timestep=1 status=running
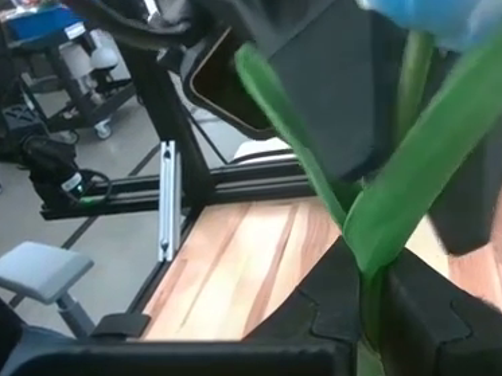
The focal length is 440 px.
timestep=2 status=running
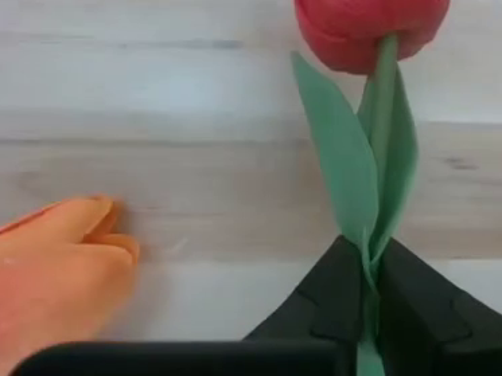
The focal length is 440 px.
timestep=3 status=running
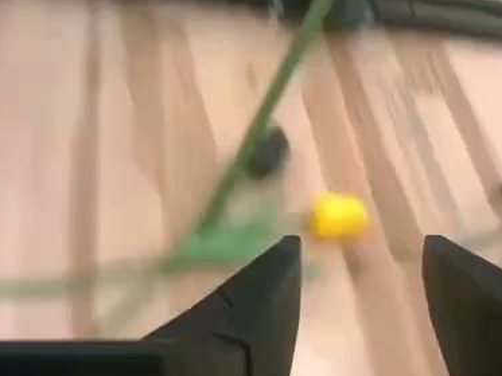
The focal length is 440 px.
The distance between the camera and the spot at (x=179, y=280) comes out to 310 millimeters.
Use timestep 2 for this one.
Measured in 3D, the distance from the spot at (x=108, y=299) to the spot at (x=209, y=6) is 87 millimeters.
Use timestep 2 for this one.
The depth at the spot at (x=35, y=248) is 103 millimeters.
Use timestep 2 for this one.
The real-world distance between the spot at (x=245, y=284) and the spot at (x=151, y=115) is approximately 56 millimeters.
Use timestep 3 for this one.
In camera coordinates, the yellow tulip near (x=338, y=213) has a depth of 327 millimeters.
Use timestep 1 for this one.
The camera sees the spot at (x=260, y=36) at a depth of 109 millimeters.
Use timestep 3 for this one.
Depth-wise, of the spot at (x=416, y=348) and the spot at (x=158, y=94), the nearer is the spot at (x=416, y=348).
